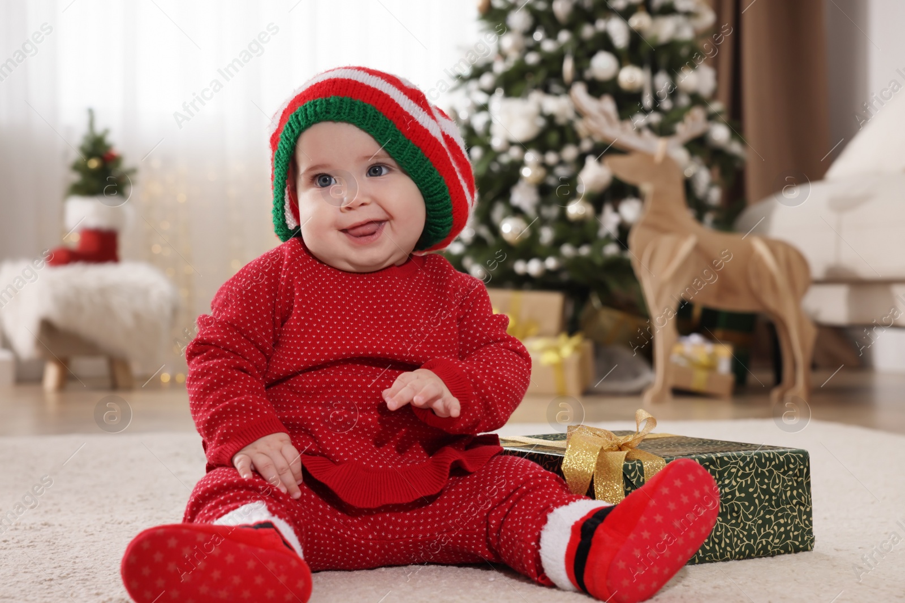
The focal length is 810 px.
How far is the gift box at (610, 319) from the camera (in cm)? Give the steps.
Opposite edges: (582, 310), (650, 343)
Real span ≈ 25.0 cm
Apparent span = √((650 - 582)² + (343 - 310)²) = 76 px
Distance from the camera = focal length × real span / apparent span = 810 × 25.0 / 76 = 266.4 cm
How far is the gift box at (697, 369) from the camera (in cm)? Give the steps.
Opposite edges: (698, 334), (698, 392)
Real span ≈ 17.2 cm
Apparent span = 392 - 334 = 58 px
Distance from the camera = focal length × real span / apparent span = 810 × 17.2 / 58 = 240.2 cm
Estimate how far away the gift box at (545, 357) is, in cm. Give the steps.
Opposite edges: (523, 344), (592, 344)
Real span ≈ 19.7 cm
Apparent span = 592 - 523 = 69 px
Distance from the camera = focal length × real span / apparent span = 810 × 19.7 / 69 = 231.3 cm
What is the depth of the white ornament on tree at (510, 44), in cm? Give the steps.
Opposite edges: (499, 44), (524, 44)
Real span ≈ 8.2 cm
Apparent span = 524 - 499 = 25 px
Distance from the camera = focal length × real span / apparent span = 810 × 8.2 / 25 = 265.7 cm
